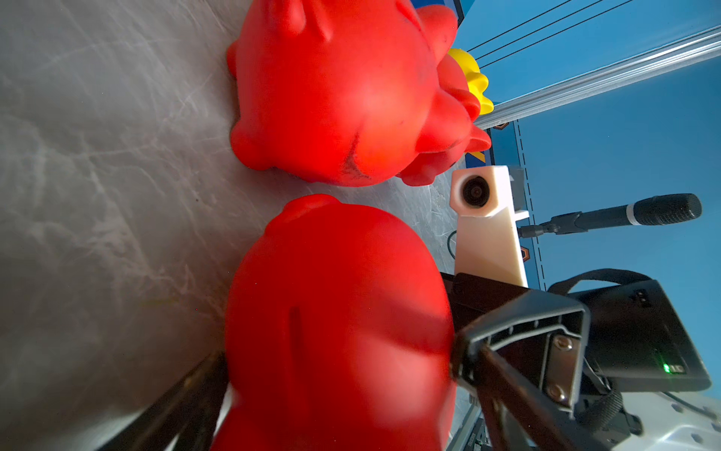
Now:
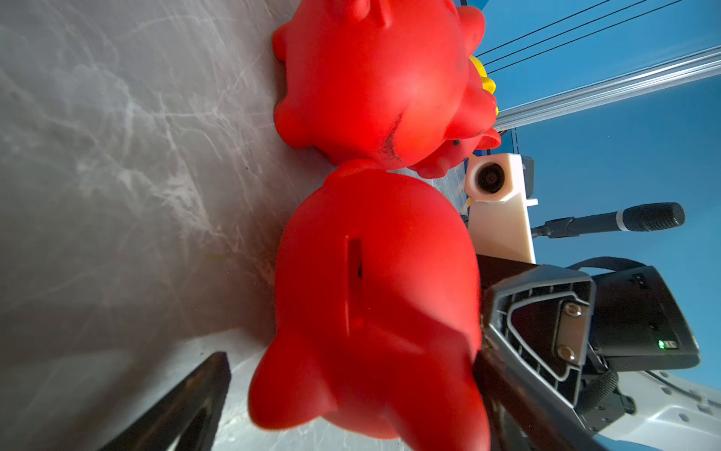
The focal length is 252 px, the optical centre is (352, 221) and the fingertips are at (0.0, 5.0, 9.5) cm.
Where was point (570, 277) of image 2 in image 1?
[558, 308]
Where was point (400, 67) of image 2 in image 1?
[348, 83]
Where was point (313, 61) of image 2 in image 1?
[256, 78]
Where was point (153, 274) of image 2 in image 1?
[76, 333]
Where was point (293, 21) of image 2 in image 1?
[241, 37]
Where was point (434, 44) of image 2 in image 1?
[386, 55]
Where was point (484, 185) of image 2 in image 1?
[469, 199]
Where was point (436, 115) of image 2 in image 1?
[400, 131]
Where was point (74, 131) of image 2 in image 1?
out of view
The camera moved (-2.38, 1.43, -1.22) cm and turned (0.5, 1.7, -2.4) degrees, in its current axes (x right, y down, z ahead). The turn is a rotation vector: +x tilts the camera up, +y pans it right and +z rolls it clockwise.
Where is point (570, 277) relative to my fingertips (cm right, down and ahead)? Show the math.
Match in image 1: (558, 308)
Lens distortion: small
Corrected for the turn = (558, 308) rotated by (-0.5, -1.7, 2.4) degrees = (543, 317)
Shift in y = 317 - 277 = 40 px
Pixels from centre = 317 - 221 = 96 px
Depth = (focal length * move down - pixels from centre * move ahead) / shift = (252 * 1.43 - 96 * (-1.22)) / 40 = (360.36 - (-117.12)) / 40 = 477.48 / 40 = 11.9 cm
Right of the camera ≈ 10.3 cm
Down from the camera ≈ 2.4 cm
Offset = (right, down, depth) - fingertips = (10.3, 2.4, 11.9) - (0.0, 5.0, 9.5) = (10.3, -2.6, 2.4) cm
Would the fingertips close on that exact spot? no
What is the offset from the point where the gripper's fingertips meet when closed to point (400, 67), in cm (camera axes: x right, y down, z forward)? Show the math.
Match in image 1: (348, 83)
Lens distortion: small
Corrected for the turn = (348, 83) rotated by (-0.5, -1.7, 2.4) degrees = (346, 86)
Shift in x = 346 - 400 = -54 px
Pixels from centre = 346 - 352 = -6 px
Depth = (focal length * move right - pixels from centre * move ahead) / shift = (252 * (-2.38) - (-6) * (-1.22)) / (-54) = (-599.76 - 7.32) / (-54) = -607.08 / (-54) = 11.2 cm
Right of the camera ≈ 2.1 cm
Down from the camera ≈ -6.4 cm
Offset = (right, down, depth) - fingertips = (2.1, -6.4, 11.2) - (0.0, 5.0, 9.5) = (2.1, -11.4, 1.7) cm
Would the fingertips close on that exact spot? no
